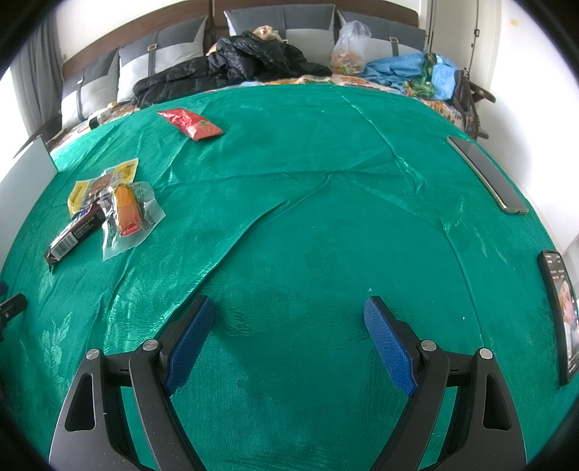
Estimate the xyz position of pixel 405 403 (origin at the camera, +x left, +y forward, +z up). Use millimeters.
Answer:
(-62, 81, -85)

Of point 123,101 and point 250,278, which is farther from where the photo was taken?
point 123,101

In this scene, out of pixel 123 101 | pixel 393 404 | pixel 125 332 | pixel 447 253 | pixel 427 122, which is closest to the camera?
pixel 393 404

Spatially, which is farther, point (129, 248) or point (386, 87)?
point (386, 87)

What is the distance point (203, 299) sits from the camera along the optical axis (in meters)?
0.107

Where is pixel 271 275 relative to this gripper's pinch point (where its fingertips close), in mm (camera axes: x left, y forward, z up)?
(10, 1, 16)

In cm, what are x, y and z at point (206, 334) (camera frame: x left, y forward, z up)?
(4.0, 9.9, -4.7)

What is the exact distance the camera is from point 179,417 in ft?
0.253

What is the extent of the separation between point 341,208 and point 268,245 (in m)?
0.063

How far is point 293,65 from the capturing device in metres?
0.716

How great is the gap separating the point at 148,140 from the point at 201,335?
0.308 metres

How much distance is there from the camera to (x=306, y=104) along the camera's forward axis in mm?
308

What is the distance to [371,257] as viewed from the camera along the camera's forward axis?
136 mm

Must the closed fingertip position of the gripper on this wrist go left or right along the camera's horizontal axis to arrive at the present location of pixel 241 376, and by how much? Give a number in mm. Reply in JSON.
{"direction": "left", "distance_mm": 23}

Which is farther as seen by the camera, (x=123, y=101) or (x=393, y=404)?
(x=123, y=101)

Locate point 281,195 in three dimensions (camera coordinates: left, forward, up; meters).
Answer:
(0.004, 0.171, 0.034)

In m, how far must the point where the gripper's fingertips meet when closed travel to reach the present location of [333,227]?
0.059

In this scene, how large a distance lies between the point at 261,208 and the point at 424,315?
133mm

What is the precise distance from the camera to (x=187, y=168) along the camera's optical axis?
0.203 meters

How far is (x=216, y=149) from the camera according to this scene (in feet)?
0.730

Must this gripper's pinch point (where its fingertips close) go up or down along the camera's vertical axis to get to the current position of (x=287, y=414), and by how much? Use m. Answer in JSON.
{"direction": "down", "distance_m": 0.047}

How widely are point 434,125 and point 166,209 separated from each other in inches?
16.52

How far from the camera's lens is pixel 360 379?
0.092 m

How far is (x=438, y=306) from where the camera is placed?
112 millimetres

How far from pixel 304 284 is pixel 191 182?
0.460 ft

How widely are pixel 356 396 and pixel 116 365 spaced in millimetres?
108

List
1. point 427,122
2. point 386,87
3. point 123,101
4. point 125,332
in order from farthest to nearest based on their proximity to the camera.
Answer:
point 123,101, point 386,87, point 427,122, point 125,332
